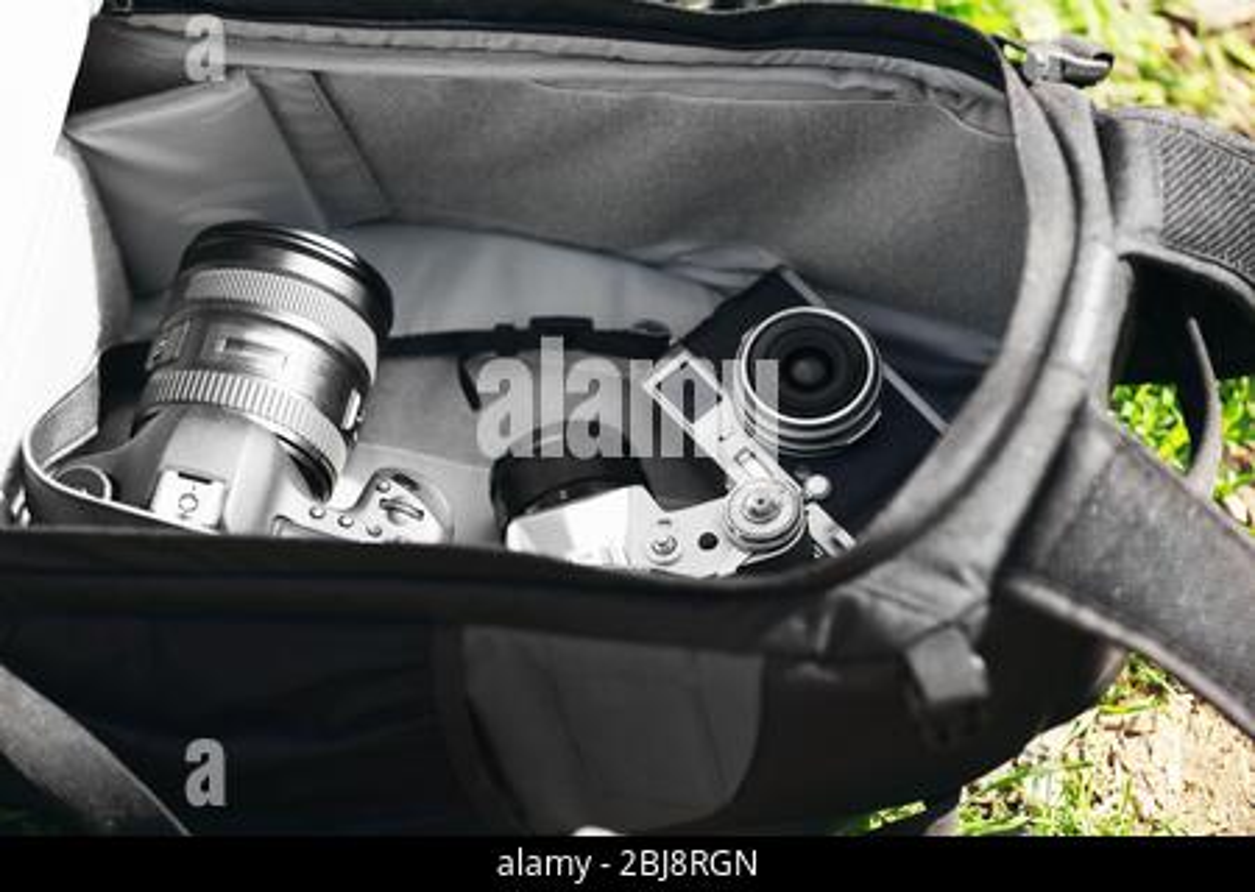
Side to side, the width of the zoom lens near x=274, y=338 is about 9.7 centimetres.
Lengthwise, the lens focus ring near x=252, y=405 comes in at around 8.4 centimetres.
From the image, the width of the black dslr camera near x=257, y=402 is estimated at 14.0 centimetres.
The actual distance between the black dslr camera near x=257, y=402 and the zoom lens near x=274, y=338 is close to 3.1 centimetres.
